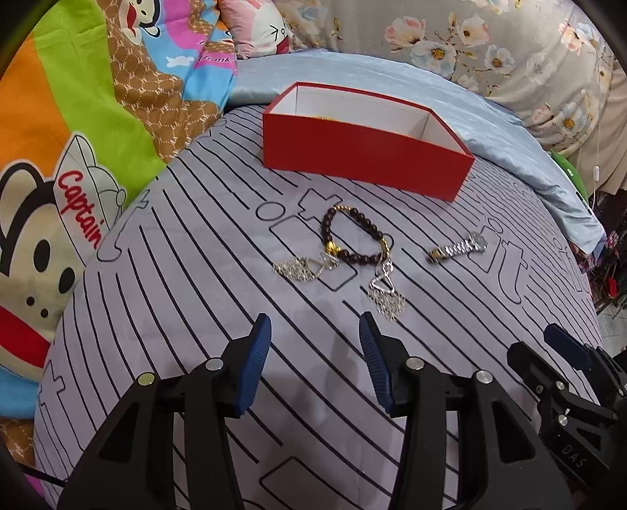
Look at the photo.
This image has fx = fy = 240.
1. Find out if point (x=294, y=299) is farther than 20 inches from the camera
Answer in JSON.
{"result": false}
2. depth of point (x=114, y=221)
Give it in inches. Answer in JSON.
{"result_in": 7.6}
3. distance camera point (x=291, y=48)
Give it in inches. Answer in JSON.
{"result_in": 32.1}
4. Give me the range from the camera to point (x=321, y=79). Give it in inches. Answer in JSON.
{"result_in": 17.3}
